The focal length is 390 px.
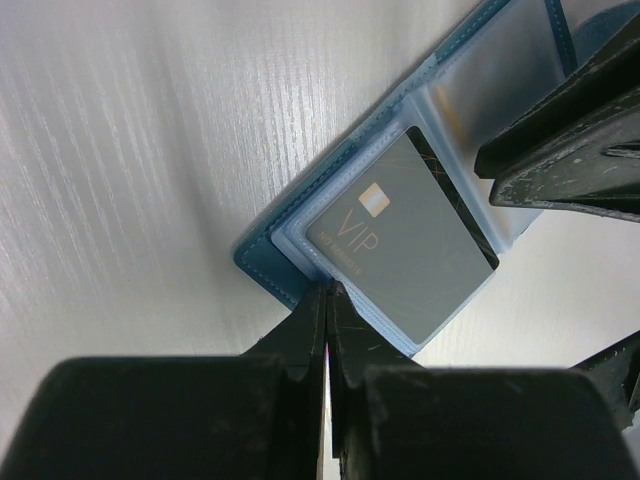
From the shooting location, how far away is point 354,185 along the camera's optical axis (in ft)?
0.445

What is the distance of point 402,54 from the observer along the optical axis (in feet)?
0.437

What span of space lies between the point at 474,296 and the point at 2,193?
177 millimetres

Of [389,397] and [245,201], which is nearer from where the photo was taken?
[389,397]

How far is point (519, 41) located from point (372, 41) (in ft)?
0.208

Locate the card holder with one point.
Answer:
[262,262]

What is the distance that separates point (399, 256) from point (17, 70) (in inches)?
5.04

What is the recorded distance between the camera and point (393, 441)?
30 mm

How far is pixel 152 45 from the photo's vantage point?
101 millimetres

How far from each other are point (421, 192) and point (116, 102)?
0.104 m

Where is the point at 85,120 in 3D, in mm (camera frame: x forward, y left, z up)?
(101, 62, 31)

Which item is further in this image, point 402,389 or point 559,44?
point 559,44

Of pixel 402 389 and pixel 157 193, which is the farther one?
pixel 157 193

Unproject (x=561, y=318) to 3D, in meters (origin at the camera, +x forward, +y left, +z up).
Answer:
(0.249, -0.152, -0.050)

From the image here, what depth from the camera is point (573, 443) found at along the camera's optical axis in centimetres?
3.0

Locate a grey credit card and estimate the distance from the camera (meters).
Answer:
[400, 241], 0.151 meters

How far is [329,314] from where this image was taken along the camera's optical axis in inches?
4.26

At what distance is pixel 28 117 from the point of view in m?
0.095

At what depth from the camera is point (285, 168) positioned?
130mm

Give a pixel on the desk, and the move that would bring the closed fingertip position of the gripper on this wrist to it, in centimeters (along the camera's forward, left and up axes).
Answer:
(141, 150), offset (-4.0, 5.3, 4.4)
